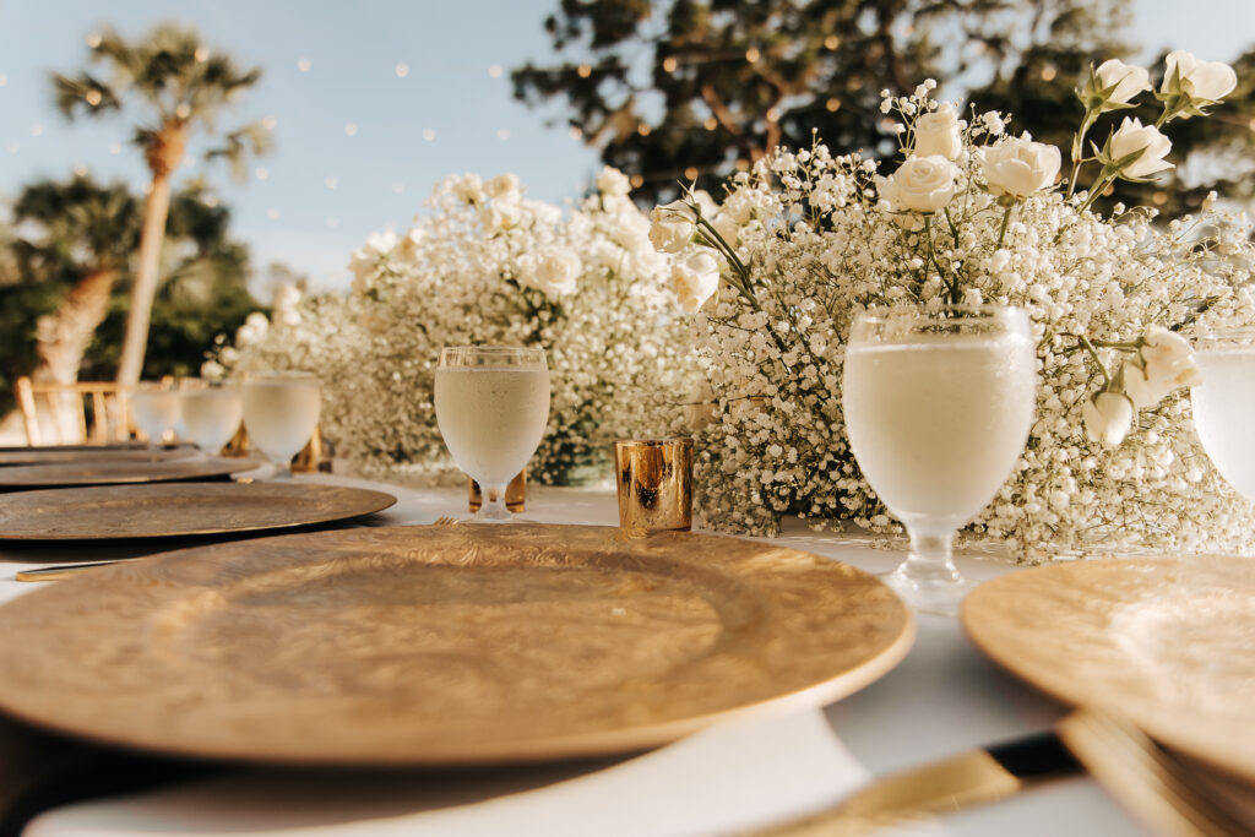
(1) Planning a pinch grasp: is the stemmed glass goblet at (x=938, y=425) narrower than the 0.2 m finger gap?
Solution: yep
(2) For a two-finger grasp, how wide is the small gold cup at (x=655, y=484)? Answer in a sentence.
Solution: The true width of the small gold cup at (x=655, y=484) is 0.051 m.
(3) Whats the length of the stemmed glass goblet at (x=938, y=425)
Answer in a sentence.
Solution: The estimate for the length of the stemmed glass goblet at (x=938, y=425) is 0.161 m.
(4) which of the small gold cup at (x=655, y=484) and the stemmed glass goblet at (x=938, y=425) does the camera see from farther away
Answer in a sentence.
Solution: Seen from the camera, of the small gold cup at (x=655, y=484) and the stemmed glass goblet at (x=938, y=425) the further one is the small gold cup.
